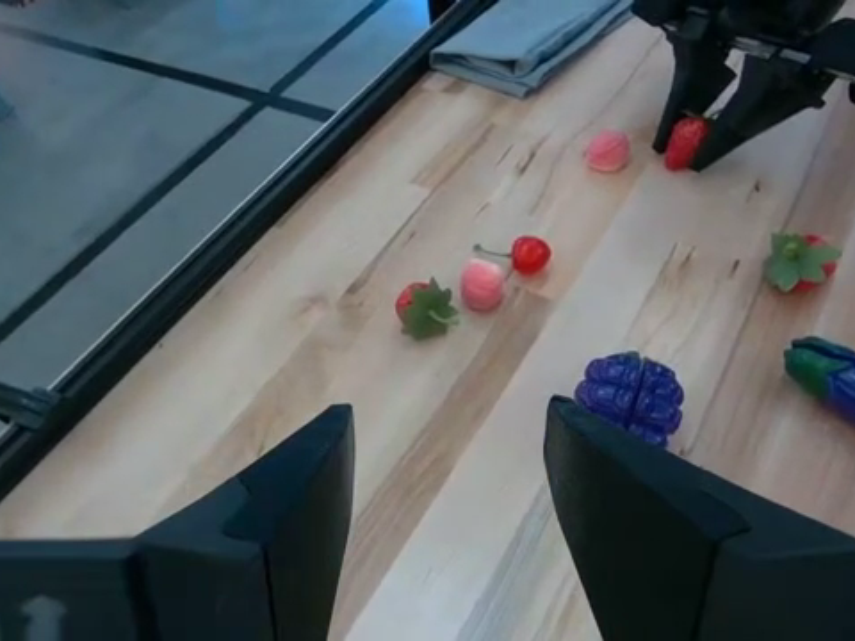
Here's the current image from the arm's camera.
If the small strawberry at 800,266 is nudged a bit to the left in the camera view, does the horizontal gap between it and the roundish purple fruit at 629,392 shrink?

Yes

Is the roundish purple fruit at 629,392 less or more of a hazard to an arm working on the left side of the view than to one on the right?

Less

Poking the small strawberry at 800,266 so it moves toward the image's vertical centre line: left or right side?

Right

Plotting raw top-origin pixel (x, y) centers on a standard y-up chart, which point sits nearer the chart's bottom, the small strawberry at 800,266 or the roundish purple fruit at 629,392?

The small strawberry

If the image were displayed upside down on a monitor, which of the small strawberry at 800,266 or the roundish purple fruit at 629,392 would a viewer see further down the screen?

The small strawberry

